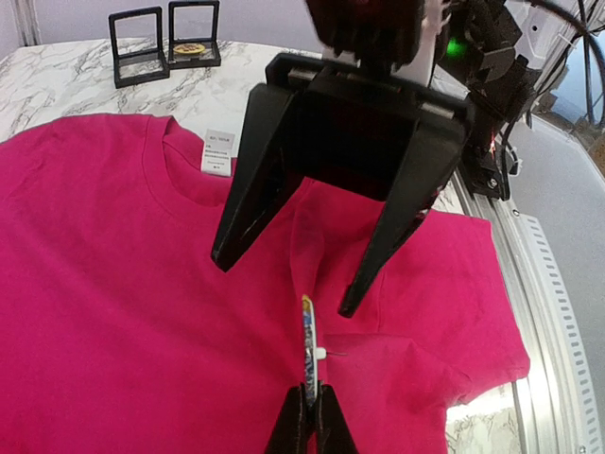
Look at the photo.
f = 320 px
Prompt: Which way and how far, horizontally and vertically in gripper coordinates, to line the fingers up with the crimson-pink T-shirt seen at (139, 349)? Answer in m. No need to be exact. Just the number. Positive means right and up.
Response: [-0.10, -0.04]

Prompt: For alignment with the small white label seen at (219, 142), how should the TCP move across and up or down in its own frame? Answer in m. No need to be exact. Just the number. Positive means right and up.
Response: [-0.08, 0.05]

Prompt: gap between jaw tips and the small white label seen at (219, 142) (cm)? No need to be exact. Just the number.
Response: 23

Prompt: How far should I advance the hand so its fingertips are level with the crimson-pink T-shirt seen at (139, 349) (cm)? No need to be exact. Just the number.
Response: 6

